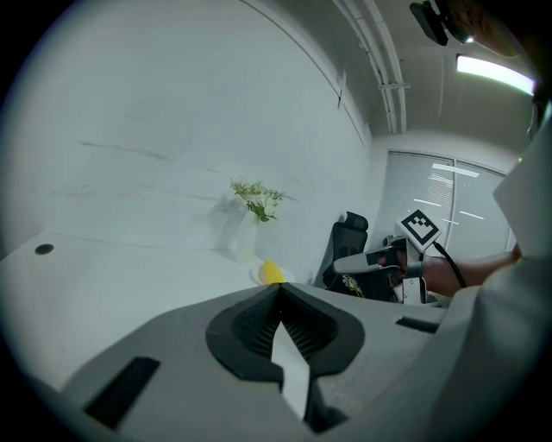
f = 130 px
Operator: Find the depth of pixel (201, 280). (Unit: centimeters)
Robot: 32.3 centimeters
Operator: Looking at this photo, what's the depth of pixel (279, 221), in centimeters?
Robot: 76.5 centimeters
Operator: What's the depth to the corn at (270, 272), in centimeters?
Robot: 40.3 centimeters
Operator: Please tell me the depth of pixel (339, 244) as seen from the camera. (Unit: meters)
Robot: 1.340 meters
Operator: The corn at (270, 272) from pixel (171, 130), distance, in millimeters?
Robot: 590 millimeters
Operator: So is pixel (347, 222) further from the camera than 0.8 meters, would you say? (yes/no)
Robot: Yes
